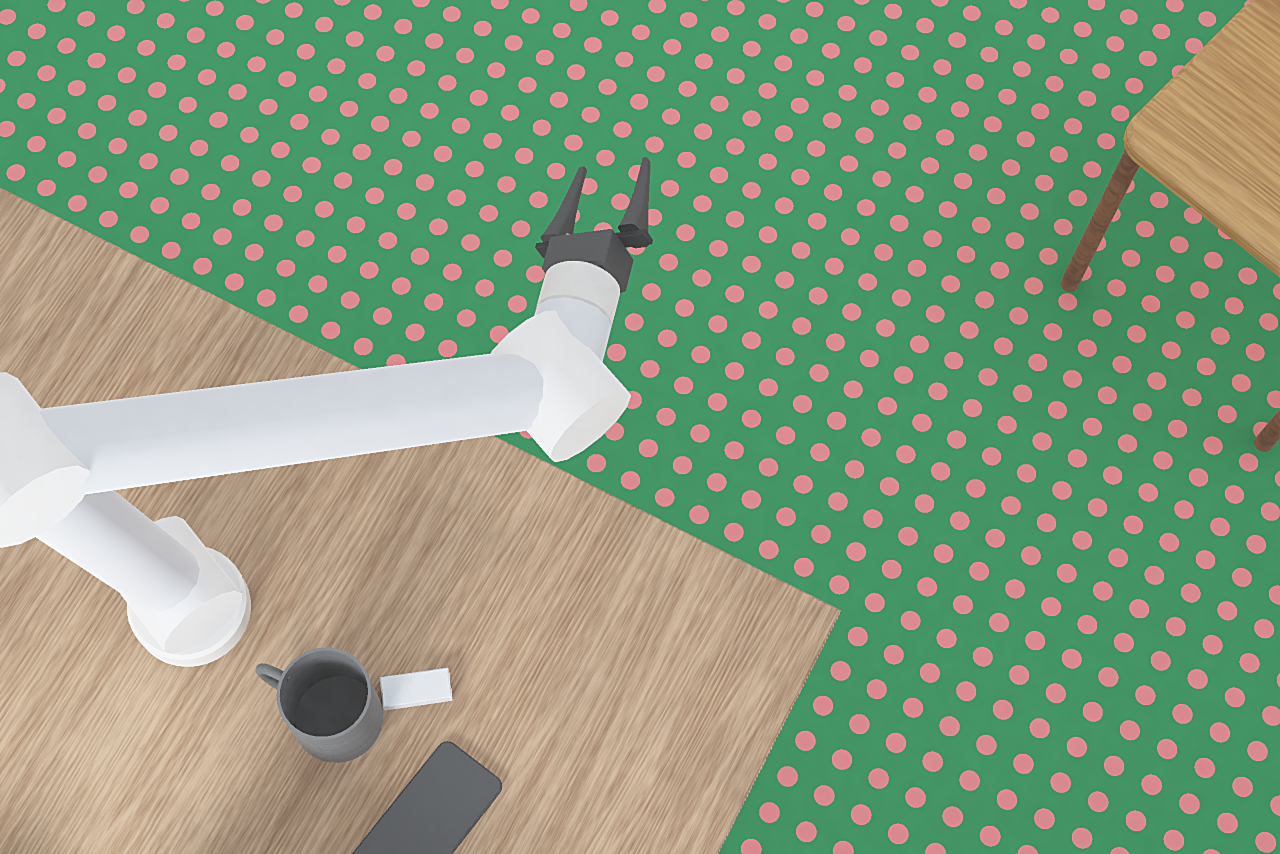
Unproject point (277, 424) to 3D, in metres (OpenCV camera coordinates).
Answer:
(-0.285, -0.002, 1.583)

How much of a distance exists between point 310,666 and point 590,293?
1.553 ft

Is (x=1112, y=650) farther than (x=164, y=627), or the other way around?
(x=1112, y=650)

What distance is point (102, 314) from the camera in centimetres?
212.9

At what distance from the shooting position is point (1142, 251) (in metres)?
3.15

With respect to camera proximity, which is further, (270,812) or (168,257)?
(168,257)

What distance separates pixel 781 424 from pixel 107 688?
4.318 feet

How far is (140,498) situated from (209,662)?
19.2 centimetres

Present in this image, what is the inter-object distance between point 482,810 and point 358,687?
175mm

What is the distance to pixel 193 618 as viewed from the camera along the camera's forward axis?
1.89m

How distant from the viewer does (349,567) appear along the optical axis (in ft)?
6.67

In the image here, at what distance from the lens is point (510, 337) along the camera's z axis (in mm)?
1711

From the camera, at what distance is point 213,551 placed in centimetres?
200.2

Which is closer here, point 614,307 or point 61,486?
point 61,486

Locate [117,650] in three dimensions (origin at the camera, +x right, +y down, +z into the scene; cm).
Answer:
(-51.9, 22.2, 199.9)

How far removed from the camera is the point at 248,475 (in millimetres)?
2067

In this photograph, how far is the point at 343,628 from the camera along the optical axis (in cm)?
201.0
